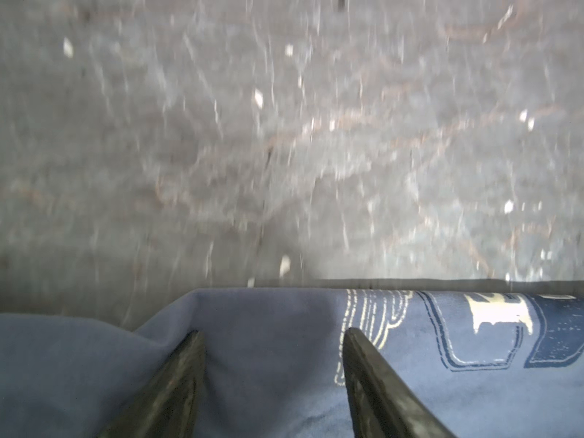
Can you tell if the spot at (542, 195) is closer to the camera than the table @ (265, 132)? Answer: nope
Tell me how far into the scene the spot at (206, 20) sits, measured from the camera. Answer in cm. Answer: 10.1 centimetres
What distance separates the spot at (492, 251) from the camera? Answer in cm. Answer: 14.9 centimetres
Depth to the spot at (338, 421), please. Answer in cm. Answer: 10.9 centimetres
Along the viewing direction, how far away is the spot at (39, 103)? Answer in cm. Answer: 8.2 centimetres
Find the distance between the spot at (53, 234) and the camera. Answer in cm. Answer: 8.2 centimetres
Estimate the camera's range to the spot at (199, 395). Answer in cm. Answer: 8.9 centimetres
